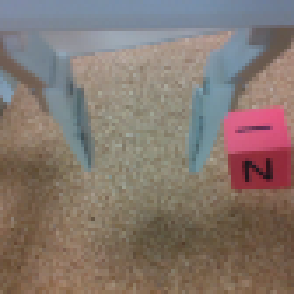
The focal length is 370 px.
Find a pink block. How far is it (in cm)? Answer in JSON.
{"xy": [257, 141], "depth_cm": 21.0}
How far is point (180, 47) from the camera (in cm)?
35.3
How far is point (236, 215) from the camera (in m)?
0.22
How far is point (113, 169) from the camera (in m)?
0.27
